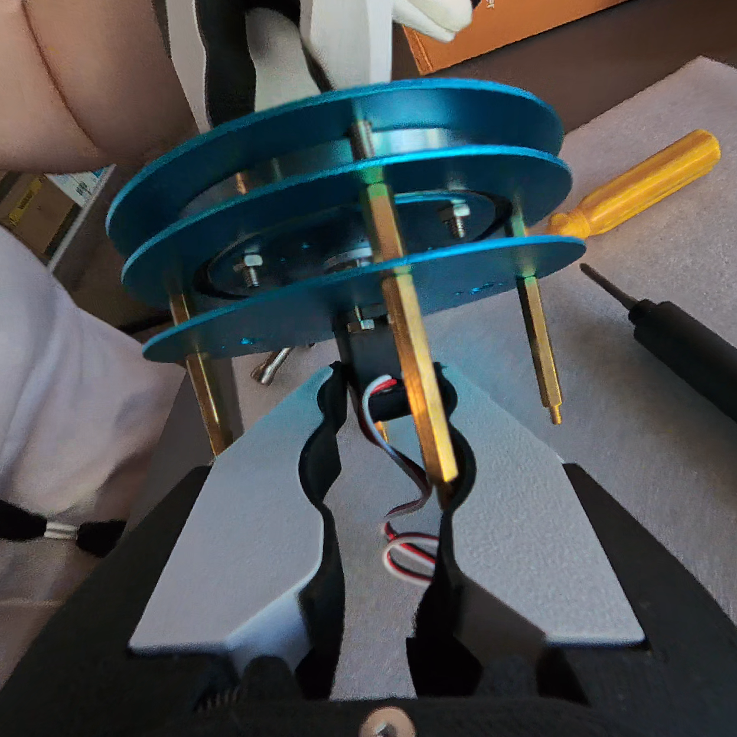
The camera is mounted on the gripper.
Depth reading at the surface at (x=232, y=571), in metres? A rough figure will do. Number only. 0.07
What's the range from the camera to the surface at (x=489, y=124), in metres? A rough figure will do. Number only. 0.10
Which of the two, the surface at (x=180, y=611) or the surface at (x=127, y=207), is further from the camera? surface at (x=127, y=207)
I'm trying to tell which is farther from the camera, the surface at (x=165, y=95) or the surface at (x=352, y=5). surface at (x=165, y=95)
